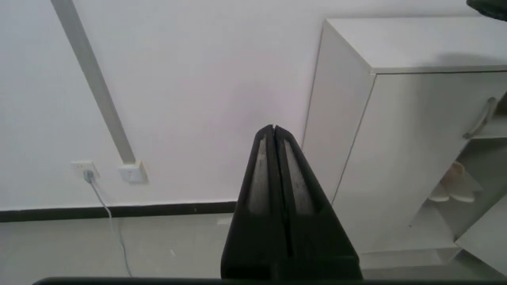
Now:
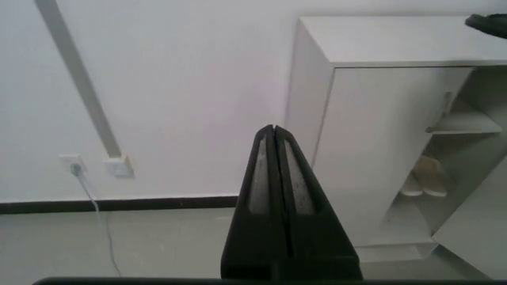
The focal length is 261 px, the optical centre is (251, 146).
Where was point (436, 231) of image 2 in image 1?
[460, 236]
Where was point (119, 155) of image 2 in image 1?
[133, 161]
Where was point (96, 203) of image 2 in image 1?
[109, 209]
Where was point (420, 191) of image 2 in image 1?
[446, 197]
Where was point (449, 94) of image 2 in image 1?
[493, 100]
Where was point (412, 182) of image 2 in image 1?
[439, 188]
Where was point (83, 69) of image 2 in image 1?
[99, 74]
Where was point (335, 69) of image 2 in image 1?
[377, 75]
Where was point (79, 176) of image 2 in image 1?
[92, 183]
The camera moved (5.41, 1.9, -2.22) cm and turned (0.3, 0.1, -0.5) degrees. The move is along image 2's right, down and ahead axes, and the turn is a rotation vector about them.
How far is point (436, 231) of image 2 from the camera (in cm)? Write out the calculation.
Match in image 1: (460, 236)
Lens distortion: small
Corrected for the turn = (460, 236) rotated by (-0.3, -0.1, 0.5) degrees = (459, 239)
Disparity in x = 459 − 436 = 23 px
Pixels from centre = 459 − 251 = 208 px
Depth = (focal length × move right − pixels from centre × move ahead) / disparity = (261 × 5.41 − 208 × (-2.22)) / 23 = (1412.01 − (-461.76)) / 23 = 1873.77 / 23 = 81.5 cm
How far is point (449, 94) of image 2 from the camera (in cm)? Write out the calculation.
Match in image 1: (493, 100)
Lens distortion: small
Corrected for the turn = (493, 100) rotated by (-0.3, -0.1, 0.5) degrees = (492, 104)
Disparity in x = 492 − 449 = 43 px
Pixels from centre = 492 − 251 = 241 px
Depth = (focal length × move right − pixels from centre × move ahead) / disparity = (261 × 5.41 − 241 × (-2.22)) / 43 = (1412.01 − (-535.02)) / 43 = 1947.03 / 43 = 45.3 cm
